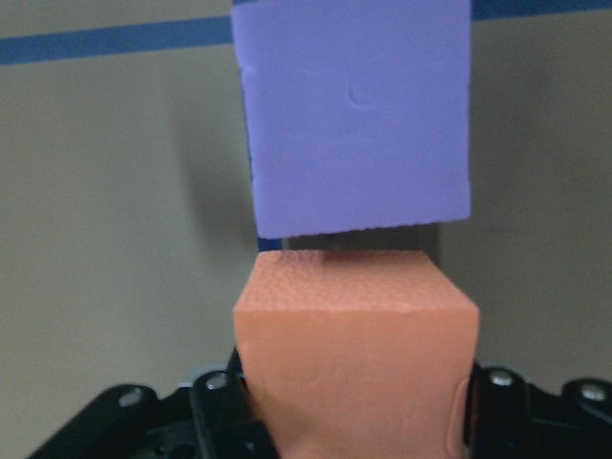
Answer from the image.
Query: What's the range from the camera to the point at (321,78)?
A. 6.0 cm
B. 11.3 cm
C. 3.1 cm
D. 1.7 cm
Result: B. 11.3 cm
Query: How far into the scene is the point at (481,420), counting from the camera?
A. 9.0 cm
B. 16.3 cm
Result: A. 9.0 cm
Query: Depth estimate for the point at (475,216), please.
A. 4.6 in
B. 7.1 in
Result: B. 7.1 in
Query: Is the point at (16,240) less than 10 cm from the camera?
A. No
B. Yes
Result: A. No
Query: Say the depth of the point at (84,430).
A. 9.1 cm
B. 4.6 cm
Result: A. 9.1 cm
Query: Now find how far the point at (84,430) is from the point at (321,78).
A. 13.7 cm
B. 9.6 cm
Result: B. 9.6 cm
